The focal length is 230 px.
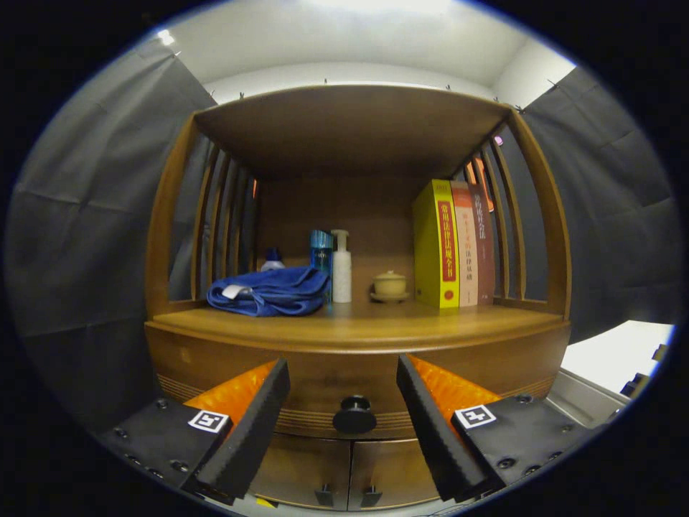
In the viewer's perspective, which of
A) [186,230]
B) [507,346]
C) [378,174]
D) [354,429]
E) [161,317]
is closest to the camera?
[354,429]

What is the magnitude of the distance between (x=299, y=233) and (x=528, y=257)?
0.881 m

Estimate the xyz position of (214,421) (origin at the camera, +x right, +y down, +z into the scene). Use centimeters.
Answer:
(-4.8, 6.8, 5.5)

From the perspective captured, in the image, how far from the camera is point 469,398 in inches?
3.09

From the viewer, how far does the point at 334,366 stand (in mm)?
192

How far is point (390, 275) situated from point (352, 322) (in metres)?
0.222

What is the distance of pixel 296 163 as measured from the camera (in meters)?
0.523

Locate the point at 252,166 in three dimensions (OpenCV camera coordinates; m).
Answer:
(-0.226, -0.266, 0.513)

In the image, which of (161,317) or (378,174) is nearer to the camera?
(161,317)

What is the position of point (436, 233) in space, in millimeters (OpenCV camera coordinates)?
(168, -55, 409)

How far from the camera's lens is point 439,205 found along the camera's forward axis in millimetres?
406

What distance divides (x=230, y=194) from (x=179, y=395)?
44.3 cm

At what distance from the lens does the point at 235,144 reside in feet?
1.317

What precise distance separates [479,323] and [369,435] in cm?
19.2

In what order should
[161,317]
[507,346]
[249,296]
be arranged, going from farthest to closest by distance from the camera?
[249,296] > [161,317] > [507,346]

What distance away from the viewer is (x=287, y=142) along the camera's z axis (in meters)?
0.424

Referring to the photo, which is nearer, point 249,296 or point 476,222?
point 249,296

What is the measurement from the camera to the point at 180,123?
0.652m

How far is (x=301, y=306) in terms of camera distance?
1.076ft

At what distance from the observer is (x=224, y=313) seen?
320 mm

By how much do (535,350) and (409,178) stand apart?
1.825 ft

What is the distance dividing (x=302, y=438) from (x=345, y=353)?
131 mm
